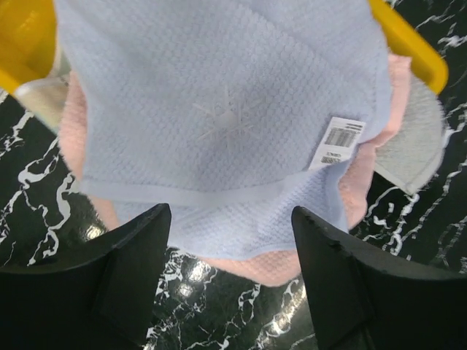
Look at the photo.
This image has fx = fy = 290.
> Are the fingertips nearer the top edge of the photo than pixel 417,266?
yes
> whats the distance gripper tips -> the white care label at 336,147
0.098 m
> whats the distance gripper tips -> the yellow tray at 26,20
0.282 m
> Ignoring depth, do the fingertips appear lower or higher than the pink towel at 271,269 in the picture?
higher
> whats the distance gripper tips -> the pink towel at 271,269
0.127 m
